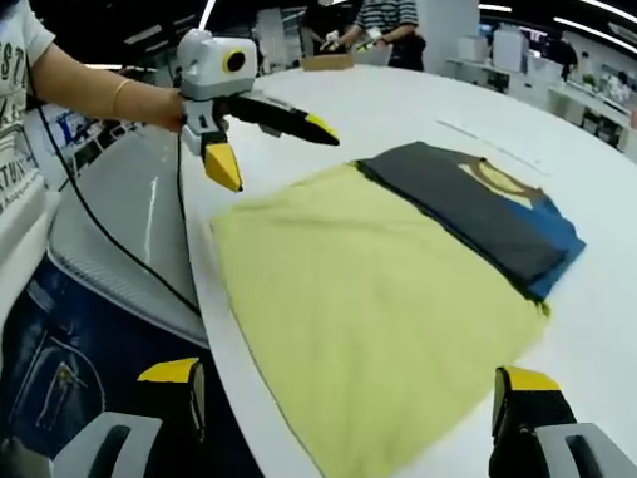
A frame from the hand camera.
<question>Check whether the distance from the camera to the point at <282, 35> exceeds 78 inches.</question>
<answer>Yep</answer>
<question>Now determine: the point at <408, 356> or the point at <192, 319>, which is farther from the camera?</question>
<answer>The point at <192, 319></answer>
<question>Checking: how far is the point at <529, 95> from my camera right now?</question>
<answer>55.9 inches</answer>
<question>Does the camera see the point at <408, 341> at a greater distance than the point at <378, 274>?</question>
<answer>Nope</answer>
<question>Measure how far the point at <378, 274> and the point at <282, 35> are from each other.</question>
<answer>226.9 inches</answer>
